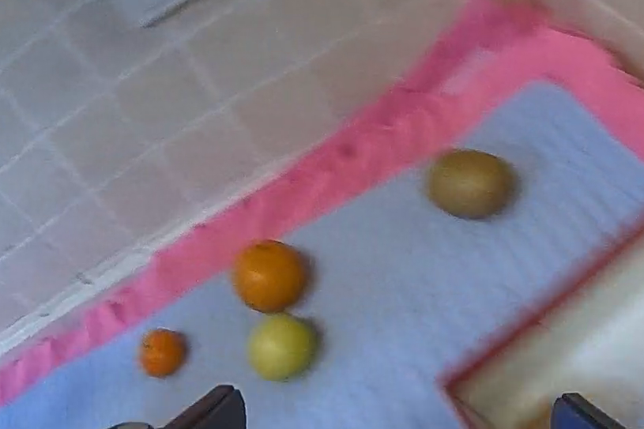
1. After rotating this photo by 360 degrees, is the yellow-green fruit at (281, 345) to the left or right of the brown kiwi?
Left
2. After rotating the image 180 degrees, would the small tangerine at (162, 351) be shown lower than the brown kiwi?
No
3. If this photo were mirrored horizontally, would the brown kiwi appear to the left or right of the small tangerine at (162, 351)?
Left
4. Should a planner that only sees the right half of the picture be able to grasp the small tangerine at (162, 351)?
No
